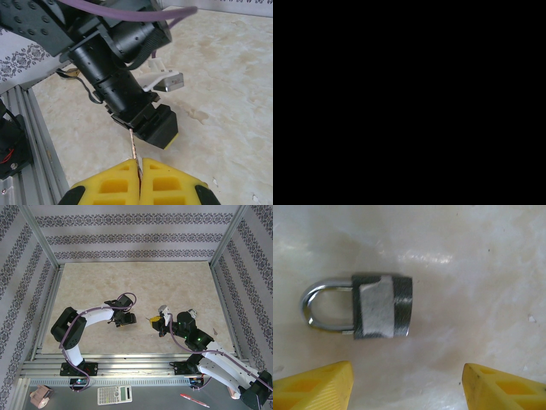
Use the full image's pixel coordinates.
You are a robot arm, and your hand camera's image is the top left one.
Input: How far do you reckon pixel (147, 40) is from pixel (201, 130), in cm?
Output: I'd say 21.4cm.
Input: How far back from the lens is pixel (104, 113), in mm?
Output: Its depth is about 414mm.
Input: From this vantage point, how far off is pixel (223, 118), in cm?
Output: Somewhere near 32.0cm.
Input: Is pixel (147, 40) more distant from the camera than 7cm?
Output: yes
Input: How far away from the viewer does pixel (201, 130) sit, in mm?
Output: It's 315mm away.
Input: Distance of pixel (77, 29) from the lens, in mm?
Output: The camera is 169mm from pixel (77, 29).
